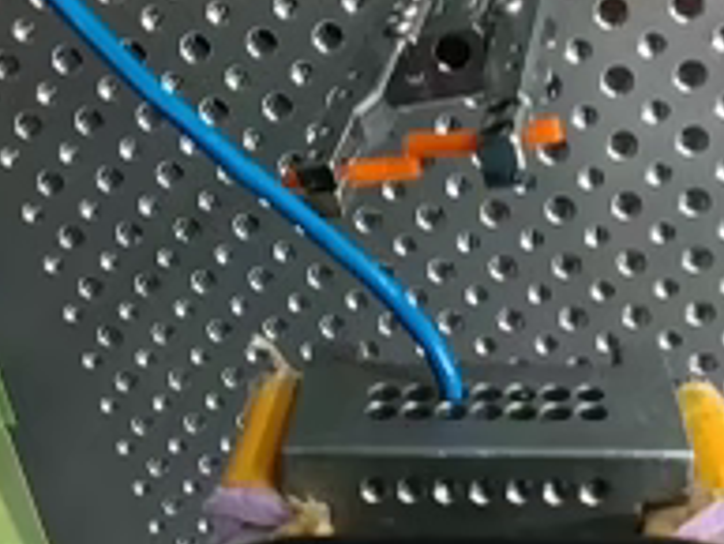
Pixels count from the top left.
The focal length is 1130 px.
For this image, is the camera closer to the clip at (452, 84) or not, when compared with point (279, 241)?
Yes
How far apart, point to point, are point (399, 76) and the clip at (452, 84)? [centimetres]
1.1 centimetres
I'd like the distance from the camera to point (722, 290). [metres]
0.339 metres
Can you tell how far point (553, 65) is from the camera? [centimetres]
31.1 centimetres
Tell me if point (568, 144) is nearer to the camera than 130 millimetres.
No
